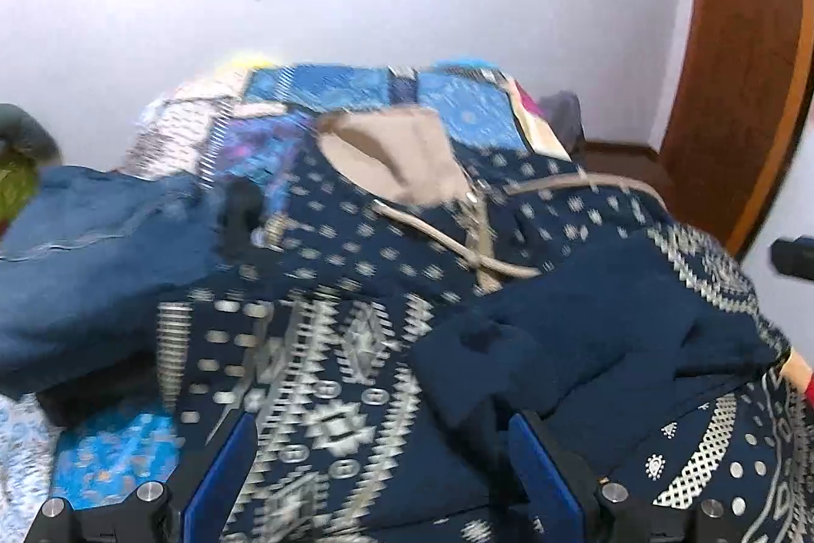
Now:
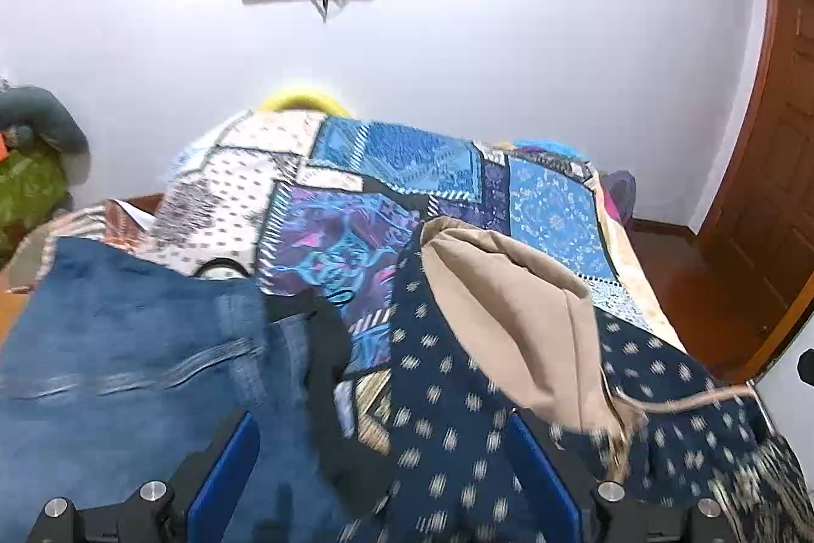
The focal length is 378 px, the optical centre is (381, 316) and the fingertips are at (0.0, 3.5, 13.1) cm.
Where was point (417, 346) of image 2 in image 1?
[308, 182]
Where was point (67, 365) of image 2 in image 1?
[51, 238]
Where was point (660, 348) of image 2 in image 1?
[527, 155]
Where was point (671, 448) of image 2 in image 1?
[544, 219]
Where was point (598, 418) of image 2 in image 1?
[449, 191]
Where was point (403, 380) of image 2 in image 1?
[294, 202]
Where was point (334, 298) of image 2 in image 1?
[257, 181]
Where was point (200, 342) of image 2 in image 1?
[146, 202]
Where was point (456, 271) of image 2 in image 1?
[342, 135]
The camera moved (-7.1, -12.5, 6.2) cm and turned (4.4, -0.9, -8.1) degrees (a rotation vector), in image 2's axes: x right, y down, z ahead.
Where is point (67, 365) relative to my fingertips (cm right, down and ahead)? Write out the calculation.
In image 1: (51, 238)
Lens distortion: too large to triangulate
Depth by eye: about 18.4 cm
Right of the camera: about -20.8 cm
Down from the camera: about 3.3 cm
From the fingertips = (right, down, depth) - fingertips = (-20.8, 3.3, 18.4) - (0.0, 3.5, 13.1) = (-20.8, -0.2, 5.3) cm
If I closed now, would that point be between the fingertips? no
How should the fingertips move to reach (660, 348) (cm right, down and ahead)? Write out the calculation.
In image 1: (527, 155)
Lens distortion: too large to triangulate
Depth by eye: about 24.1 cm
Right of the camera: about 22.3 cm
Down from the camera: about 2.6 cm
From the fingertips = (right, down, depth) - fingertips = (22.3, 2.6, 24.1) - (0.0, 3.5, 13.1) = (22.3, -0.9, 11.0) cm
If I closed now, would that point be between the fingertips? no
